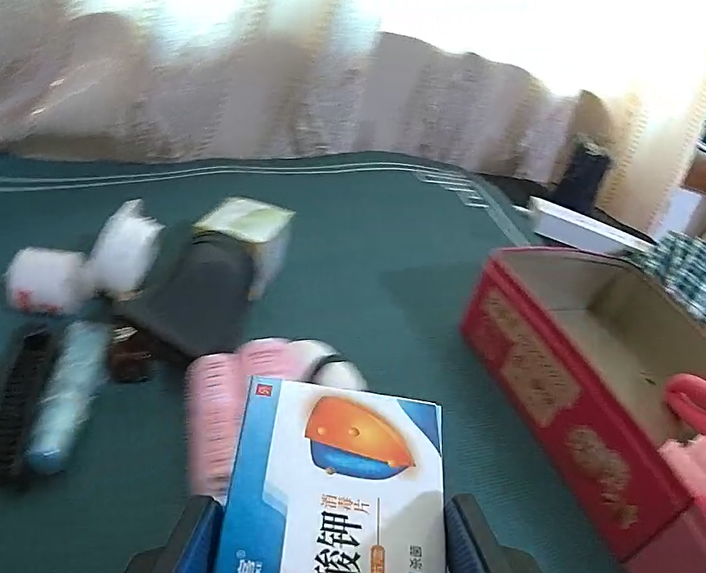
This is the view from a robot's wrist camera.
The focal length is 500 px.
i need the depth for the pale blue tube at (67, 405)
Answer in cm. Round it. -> 20 centimeters
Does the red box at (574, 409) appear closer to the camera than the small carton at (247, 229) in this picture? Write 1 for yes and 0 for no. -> 1
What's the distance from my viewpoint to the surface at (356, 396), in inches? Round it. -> 5 inches
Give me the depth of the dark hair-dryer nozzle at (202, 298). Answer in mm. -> 257 millimeters
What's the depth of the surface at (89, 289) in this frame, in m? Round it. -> 0.26 meters
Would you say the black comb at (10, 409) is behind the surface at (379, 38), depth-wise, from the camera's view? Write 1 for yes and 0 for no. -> 0
